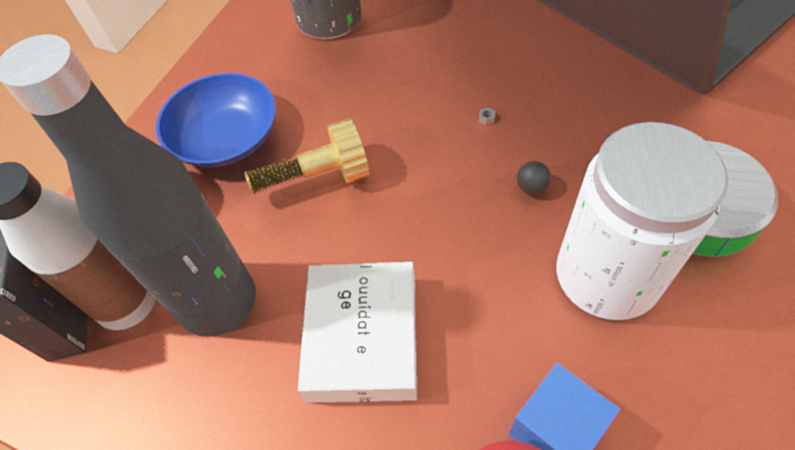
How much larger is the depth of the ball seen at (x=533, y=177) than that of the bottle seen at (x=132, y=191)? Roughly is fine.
16 cm

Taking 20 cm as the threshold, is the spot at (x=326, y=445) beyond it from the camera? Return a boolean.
true

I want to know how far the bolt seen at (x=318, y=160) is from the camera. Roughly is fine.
46 cm

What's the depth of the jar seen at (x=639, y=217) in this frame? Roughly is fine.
31 cm

